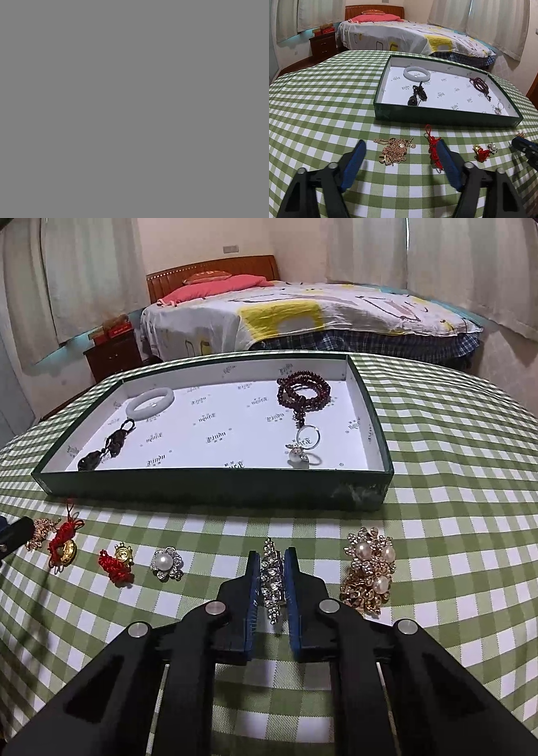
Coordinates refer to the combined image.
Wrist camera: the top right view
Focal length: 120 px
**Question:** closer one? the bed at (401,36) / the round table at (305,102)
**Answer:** the round table

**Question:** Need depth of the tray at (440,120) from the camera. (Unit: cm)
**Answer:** 17.4 centimetres

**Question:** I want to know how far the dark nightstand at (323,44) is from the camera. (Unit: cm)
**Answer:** 140.1 centimetres

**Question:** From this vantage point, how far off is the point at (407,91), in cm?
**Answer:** 23.8 centimetres

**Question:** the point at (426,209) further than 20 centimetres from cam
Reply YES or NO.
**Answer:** NO

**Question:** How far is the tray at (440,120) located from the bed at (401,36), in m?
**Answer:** 0.580 metres

